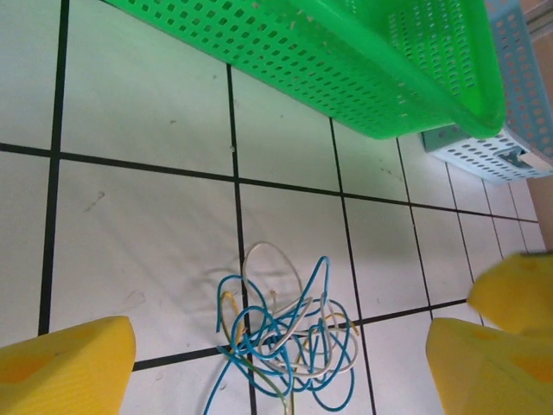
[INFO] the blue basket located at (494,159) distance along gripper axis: 12.3 inches
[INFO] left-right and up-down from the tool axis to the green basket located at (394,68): right 2.4 inches / up 2.3 inches
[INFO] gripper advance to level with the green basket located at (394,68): 5.1 inches
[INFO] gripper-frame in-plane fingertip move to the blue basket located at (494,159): right 9.9 inches / down 2.0 inches
